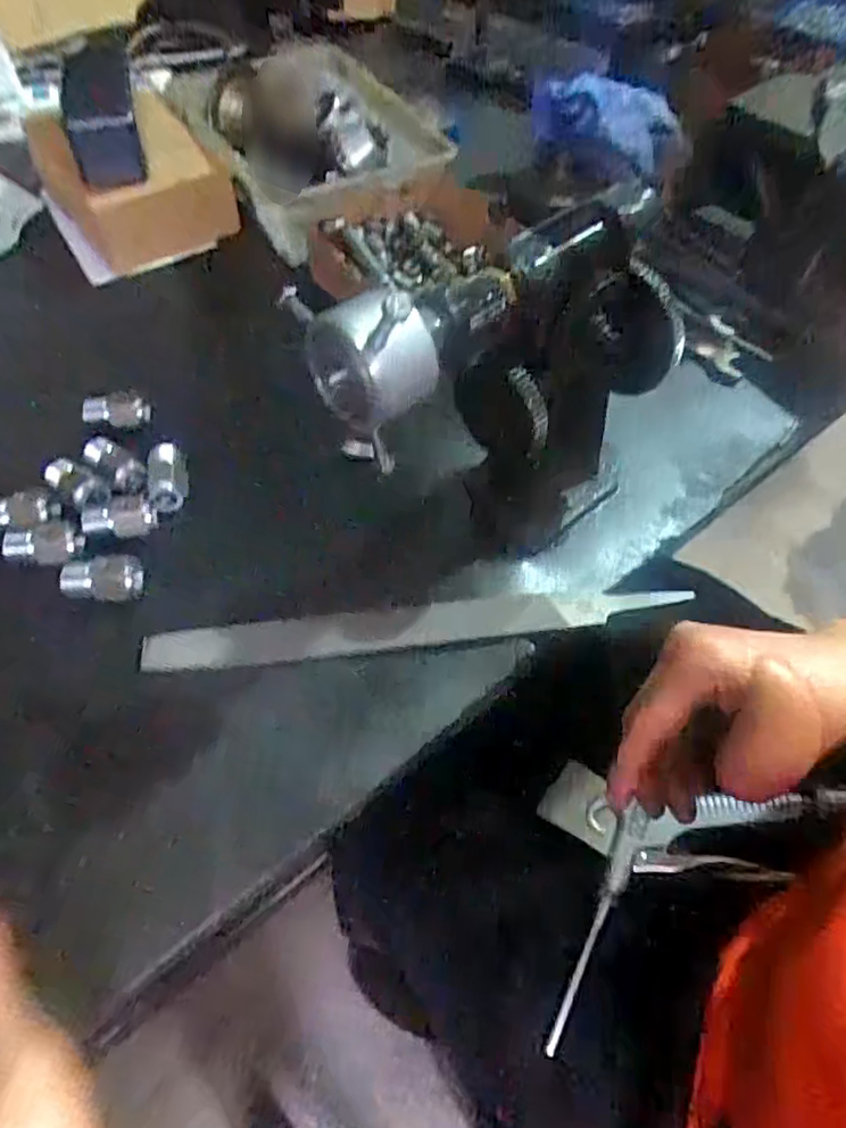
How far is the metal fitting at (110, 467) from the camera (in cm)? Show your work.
Edge pixels: (89, 439), (142, 489)
Real size: about 4.6 cm
Size in the image = sqrt((142 - 89)^2 + (489 - 439)^2) = 73 px
Focal length: about 700 px
Depth = focal length * real size / size in the image = 700 * 4.6 / 73 = 44.1 cm
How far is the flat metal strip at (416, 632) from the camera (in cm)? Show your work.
Edge pixels: (140, 657), (692, 597)
Real size: about 30.9 cm
Size in the image = sqrt((692 - 140)^2 + (657 - 597)^2) = 555 px
Depth = focal length * real size / size in the image = 700 * 30.9 / 555 = 39.0 cm
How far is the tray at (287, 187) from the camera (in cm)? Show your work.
Edge pixels: (169, 79), (304, 262)
Real size: about 20.0 cm
Size in the image = sqrt((304 - 169)^2 + (262 - 79)^2) = 227 px
Depth = focal length * real size / size in the image = 700 * 20.0 / 227 = 61.7 cm
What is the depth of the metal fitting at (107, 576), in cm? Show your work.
Edge pixels: (58, 579), (145, 579)
Real size: about 4.8 cm
Size in the image = 145 - 58 = 87 px
Depth = focal length * real size / size in the image = 700 * 4.8 / 87 = 38.6 cm
